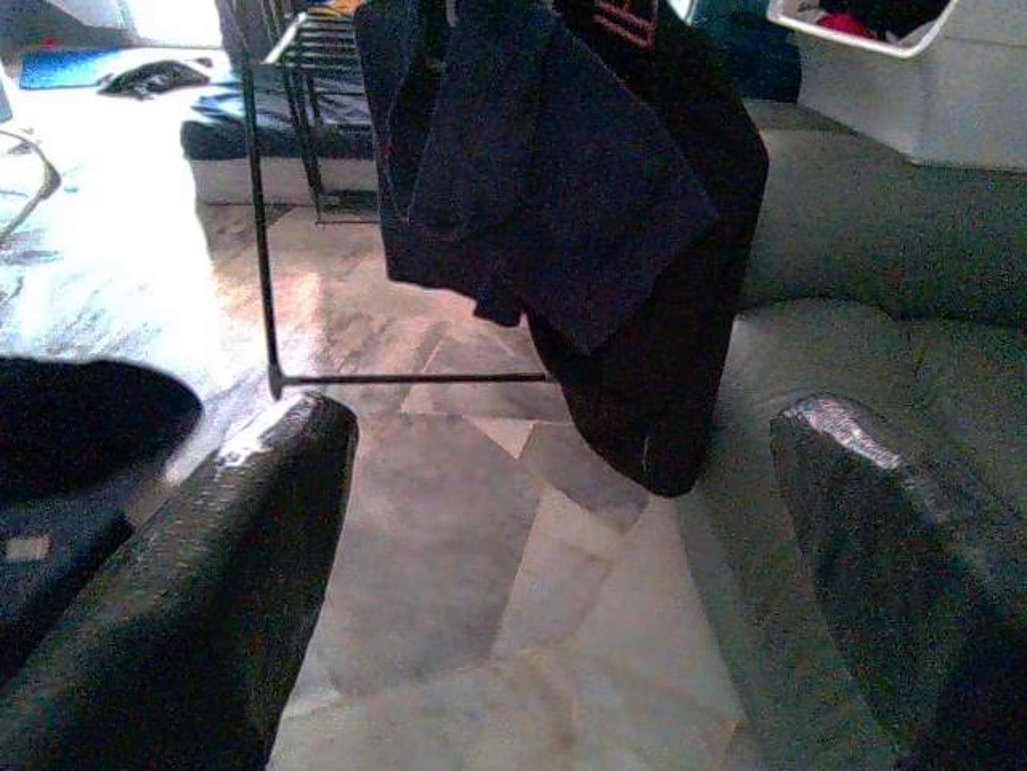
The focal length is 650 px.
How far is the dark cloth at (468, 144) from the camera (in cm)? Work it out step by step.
Actual size ≈ 35.9 cm
Edge pixels: (357, 42), (642, 303)
Size in pixels = sqrt((642 - 357)^2 + (303 - 42)^2) = 386 px
Depth = focal length * actual size / size in pixels = 650 * 35.9 / 386 = 60.5 cm
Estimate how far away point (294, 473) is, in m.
0.07
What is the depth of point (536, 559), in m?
0.93
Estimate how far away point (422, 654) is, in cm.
81.4
